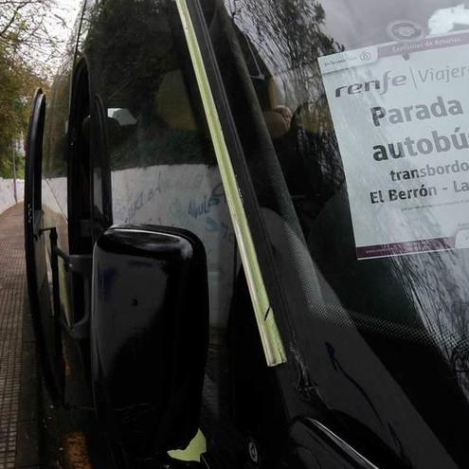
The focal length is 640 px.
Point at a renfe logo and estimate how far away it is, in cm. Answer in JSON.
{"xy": [373, 84], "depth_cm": 80.4}
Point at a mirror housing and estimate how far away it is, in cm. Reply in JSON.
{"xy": [148, 337], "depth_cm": 83.1}
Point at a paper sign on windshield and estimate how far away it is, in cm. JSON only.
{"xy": [427, 148], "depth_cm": 76.8}
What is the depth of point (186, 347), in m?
0.834
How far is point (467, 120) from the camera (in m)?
0.770
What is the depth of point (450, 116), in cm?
77.0
